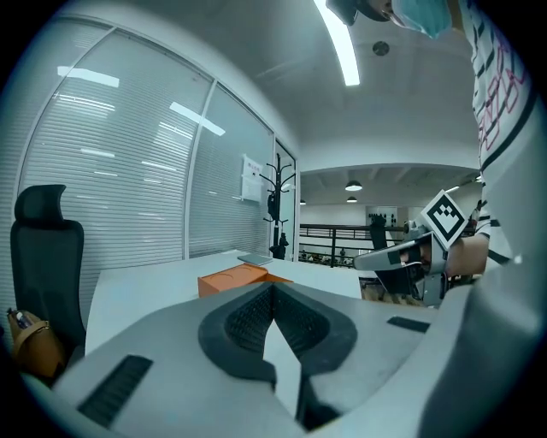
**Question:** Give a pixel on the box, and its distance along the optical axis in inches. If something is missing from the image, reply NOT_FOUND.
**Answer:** x=236, y=278, 17.9 inches

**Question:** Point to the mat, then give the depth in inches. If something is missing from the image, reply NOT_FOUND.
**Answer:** NOT_FOUND

